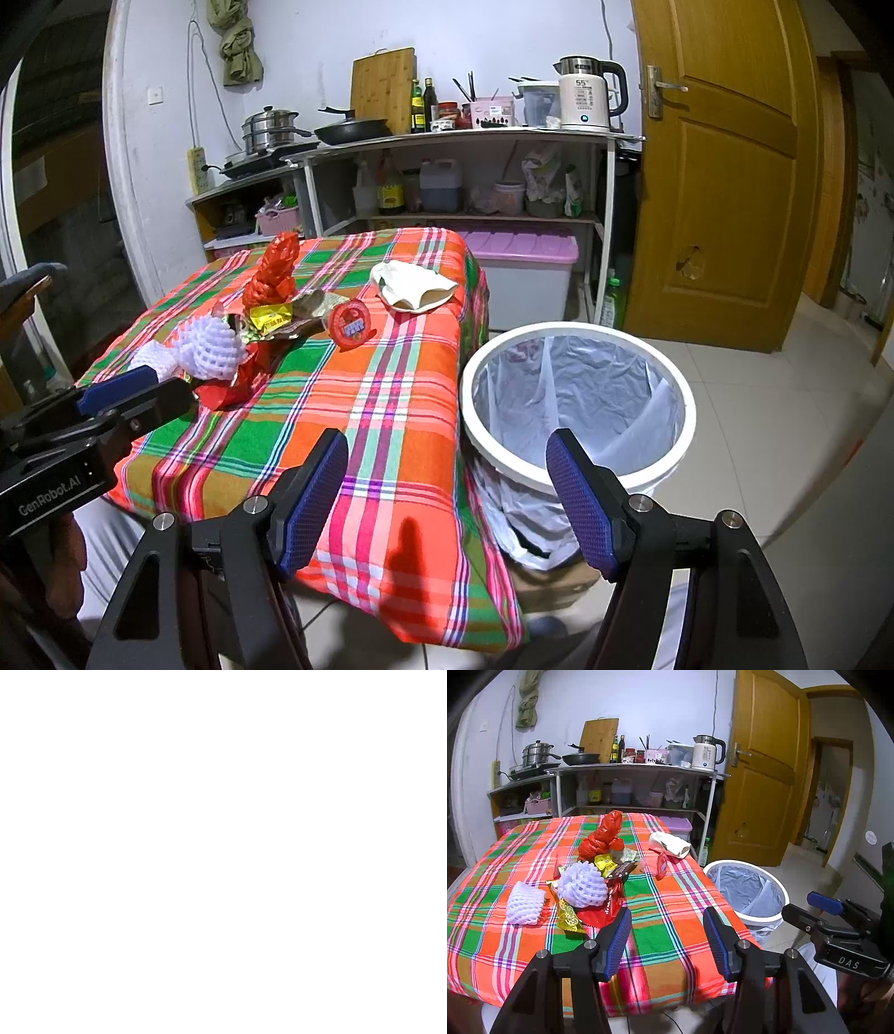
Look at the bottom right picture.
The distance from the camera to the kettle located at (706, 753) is 847 millimetres.
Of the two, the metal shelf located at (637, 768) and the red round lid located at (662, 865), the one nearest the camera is the red round lid.
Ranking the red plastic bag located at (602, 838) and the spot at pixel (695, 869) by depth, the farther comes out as the spot at pixel (695, 869).
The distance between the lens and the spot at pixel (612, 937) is 83 millimetres.
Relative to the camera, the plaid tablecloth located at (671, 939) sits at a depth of 200 millimetres.
